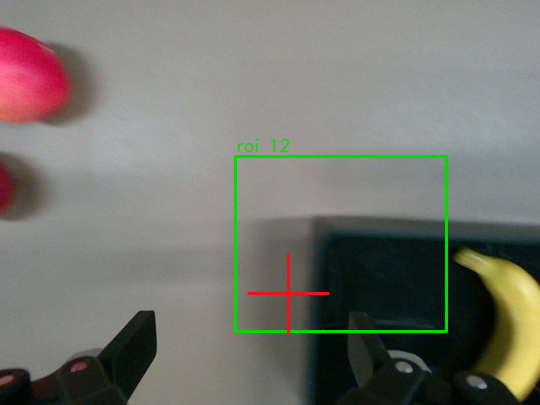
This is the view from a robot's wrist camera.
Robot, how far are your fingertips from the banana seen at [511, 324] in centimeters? 28.9 centimetres
